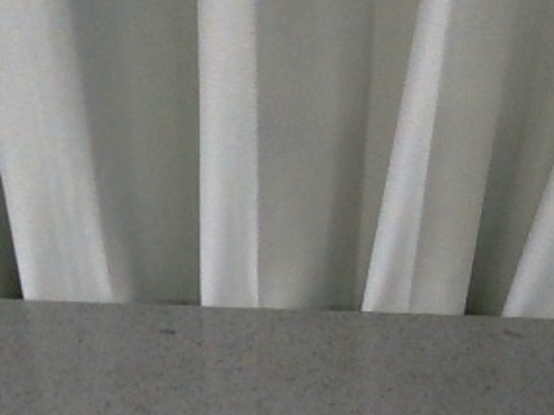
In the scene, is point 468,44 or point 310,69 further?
point 310,69

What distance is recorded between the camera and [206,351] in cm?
60.3

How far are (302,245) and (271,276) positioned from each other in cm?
3.7

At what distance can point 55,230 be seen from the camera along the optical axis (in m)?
0.631

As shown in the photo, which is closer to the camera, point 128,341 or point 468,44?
point 468,44

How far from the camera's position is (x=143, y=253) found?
671 millimetres

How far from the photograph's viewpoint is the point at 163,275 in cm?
68.8

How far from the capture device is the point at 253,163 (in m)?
0.584

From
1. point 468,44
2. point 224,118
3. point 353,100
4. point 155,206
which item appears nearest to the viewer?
point 468,44

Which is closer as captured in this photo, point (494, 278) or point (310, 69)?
point (310, 69)

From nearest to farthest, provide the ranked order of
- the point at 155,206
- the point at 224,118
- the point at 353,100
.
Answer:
the point at 224,118 < the point at 353,100 < the point at 155,206

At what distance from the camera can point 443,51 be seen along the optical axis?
1.746 ft

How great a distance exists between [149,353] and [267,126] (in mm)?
195

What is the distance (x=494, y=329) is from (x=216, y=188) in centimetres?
25.5

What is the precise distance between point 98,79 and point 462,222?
292mm

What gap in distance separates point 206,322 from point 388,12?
0.910 ft

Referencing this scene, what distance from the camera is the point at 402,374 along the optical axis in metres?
0.576

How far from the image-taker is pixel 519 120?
0.601m

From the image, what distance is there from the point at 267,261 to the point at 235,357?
8.5cm

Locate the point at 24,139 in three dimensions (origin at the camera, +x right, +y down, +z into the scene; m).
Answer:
(-0.186, -0.048, 0.593)

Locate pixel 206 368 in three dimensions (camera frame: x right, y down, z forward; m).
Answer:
(-0.053, 0.122, 0.583)

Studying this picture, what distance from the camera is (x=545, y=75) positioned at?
586 millimetres

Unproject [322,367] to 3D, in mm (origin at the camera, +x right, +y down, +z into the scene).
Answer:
(34, 121, 584)
